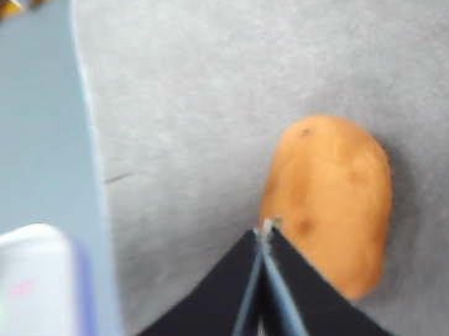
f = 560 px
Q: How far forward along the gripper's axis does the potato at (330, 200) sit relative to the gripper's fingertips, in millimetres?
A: Approximately 95 mm.
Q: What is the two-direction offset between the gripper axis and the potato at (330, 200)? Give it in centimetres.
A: It's 2.7 cm to the right and 4.0 cm down in the gripper's frame.
